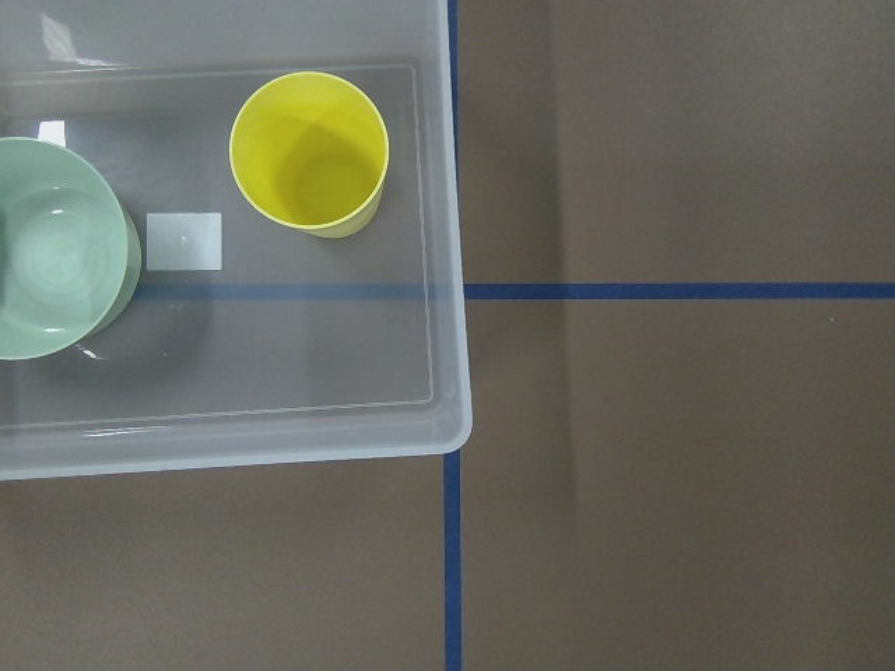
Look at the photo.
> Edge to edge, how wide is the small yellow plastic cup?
8.7 cm.
